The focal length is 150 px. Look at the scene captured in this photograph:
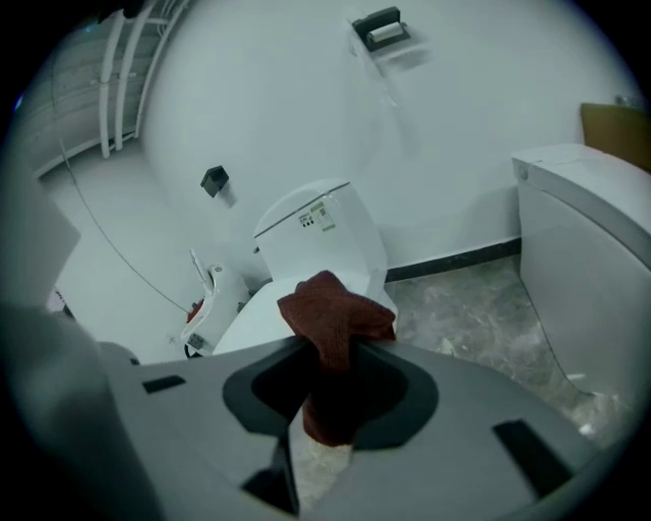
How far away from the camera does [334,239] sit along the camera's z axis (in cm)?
40.2

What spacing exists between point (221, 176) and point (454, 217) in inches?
50.87

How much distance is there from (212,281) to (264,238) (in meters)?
0.746

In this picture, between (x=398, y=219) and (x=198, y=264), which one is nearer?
(x=398, y=219)

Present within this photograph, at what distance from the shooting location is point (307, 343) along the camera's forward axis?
90 millimetres

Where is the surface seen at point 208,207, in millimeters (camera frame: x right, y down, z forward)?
(-1003, -424, 1017)

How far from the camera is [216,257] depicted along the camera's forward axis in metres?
1.413

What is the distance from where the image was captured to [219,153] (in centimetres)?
71.1

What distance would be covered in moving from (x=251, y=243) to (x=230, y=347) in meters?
0.910

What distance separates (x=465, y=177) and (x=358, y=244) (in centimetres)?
54.3

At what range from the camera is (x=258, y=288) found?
3.559ft

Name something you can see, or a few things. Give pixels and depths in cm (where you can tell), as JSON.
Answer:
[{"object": "cloth", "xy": [331, 316]}, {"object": "toilet", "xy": [316, 235], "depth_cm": 43.0}]

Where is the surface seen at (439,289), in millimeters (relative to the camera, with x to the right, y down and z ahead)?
(525, 147, 646)

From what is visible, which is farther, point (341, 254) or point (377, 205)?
point (377, 205)

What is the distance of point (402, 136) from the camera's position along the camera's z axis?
45.1 centimetres

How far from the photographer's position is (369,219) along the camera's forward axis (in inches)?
18.24

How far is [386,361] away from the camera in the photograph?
66mm
